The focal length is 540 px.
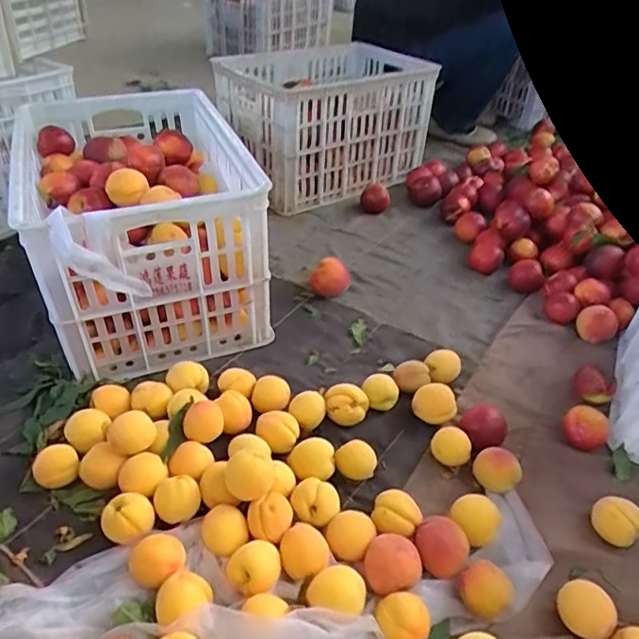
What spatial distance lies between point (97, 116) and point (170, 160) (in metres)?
0.16

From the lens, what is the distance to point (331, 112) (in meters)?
1.20

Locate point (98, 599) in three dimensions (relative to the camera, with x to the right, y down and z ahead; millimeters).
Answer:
(-244, 309, 597)

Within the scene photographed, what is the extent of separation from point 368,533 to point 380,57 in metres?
1.25

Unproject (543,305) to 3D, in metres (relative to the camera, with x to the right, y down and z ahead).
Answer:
(0.436, -0.027, 1.053)

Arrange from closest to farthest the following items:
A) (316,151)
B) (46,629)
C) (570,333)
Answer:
(46,629) → (570,333) → (316,151)

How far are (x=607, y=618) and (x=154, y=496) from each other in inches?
21.07

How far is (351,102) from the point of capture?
122.1 cm

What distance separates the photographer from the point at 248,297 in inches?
34.31

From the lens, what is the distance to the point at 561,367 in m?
0.95

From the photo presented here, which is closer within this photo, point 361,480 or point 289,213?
point 361,480

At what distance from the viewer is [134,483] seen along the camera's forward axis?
2.263 feet

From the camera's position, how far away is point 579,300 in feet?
3.31

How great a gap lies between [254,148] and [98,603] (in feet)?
3.22

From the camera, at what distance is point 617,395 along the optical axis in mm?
871

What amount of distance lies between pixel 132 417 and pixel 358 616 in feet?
1.21

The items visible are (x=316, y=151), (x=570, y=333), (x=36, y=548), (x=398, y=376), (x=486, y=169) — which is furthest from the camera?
(x=486, y=169)

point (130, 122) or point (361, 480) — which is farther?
point (130, 122)

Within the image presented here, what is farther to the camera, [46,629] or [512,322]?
[512,322]

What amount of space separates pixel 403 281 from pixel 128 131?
0.61 m

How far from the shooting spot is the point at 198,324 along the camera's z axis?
87.5 cm

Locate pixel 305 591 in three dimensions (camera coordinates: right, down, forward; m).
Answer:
(-0.015, 0.300, 0.597)

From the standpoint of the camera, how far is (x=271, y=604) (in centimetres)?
57.8
